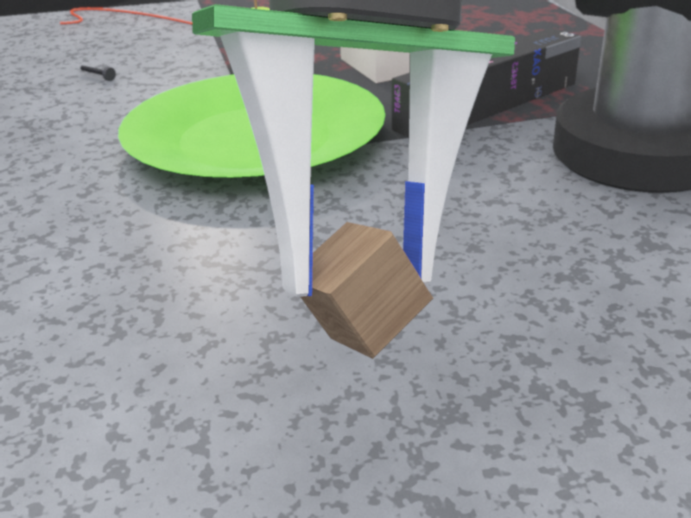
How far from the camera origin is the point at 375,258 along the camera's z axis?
226 mm

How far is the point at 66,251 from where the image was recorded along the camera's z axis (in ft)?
1.72

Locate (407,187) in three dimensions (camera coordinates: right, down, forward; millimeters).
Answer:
(20, -23, 249)

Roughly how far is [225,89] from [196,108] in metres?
0.04

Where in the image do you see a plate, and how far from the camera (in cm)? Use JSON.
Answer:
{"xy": [223, 131], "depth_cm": 67.3}

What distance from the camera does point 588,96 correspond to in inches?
24.89

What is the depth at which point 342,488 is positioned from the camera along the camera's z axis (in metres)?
0.35

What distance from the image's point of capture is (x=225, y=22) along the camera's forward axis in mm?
199

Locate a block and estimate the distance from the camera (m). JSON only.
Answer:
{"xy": [364, 288], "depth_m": 0.226}

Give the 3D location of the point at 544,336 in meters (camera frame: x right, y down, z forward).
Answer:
(0.110, 0.043, 0.432)

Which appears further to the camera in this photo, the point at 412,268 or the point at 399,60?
the point at 399,60

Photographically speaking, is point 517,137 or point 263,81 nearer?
point 263,81

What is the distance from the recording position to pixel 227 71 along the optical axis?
32.18 inches

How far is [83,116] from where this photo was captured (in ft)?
2.38

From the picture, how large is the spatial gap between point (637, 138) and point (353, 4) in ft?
1.35

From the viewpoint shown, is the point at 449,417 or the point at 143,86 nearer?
the point at 449,417

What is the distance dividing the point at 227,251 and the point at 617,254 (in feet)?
0.82

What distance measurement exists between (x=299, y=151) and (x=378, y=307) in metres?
0.05

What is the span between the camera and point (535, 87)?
71.3 centimetres
